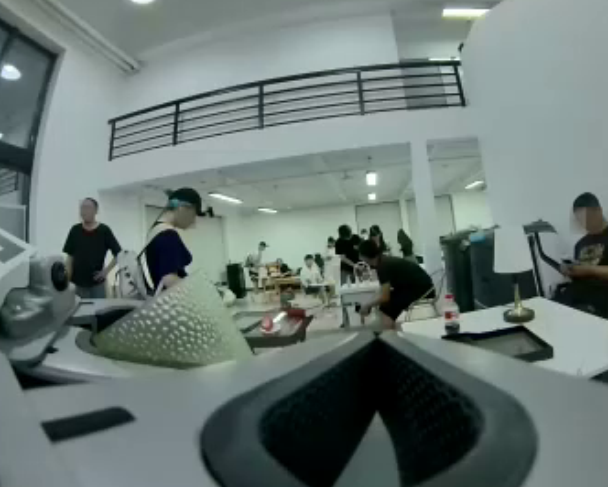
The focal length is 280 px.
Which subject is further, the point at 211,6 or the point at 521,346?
the point at 211,6

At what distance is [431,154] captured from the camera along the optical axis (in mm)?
3793

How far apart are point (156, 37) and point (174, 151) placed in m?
2.359

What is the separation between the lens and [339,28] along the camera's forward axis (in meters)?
3.612

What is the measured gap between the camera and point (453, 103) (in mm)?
3205

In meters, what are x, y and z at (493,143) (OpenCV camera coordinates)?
(2.158, -1.136, 2.558)

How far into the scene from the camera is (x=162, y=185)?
4857mm

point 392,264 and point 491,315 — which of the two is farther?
point 392,264

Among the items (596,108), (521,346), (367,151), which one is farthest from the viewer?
(367,151)

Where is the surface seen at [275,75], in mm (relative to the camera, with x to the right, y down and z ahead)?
(-534, -2535, 3855)

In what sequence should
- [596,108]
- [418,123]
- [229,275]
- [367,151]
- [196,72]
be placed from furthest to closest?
[229,275], [196,72], [367,151], [418,123], [596,108]

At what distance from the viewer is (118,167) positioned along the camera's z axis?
4460mm

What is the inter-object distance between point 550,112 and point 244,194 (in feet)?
18.345

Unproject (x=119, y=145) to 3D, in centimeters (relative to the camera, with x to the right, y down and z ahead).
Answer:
(-339.2, -163.2, 458.4)

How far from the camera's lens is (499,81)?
213.1cm

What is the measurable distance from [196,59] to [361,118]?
3220 mm

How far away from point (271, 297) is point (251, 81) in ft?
16.608

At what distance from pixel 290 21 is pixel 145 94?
114.45 inches

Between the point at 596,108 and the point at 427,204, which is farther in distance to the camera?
the point at 427,204

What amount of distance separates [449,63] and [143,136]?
5.101 meters

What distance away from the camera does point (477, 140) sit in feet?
10.053

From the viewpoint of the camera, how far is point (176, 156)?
4101mm

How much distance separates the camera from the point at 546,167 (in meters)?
1.684
